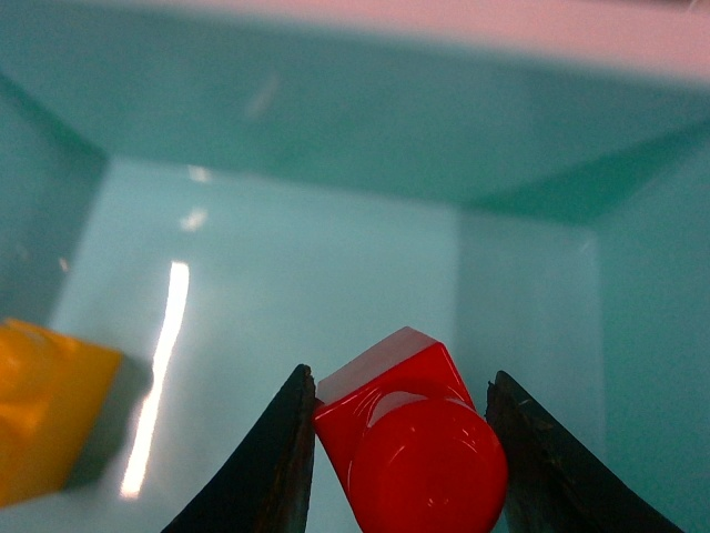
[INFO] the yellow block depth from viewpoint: 16.0 cm
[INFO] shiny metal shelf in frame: N
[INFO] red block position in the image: x=411, y=443
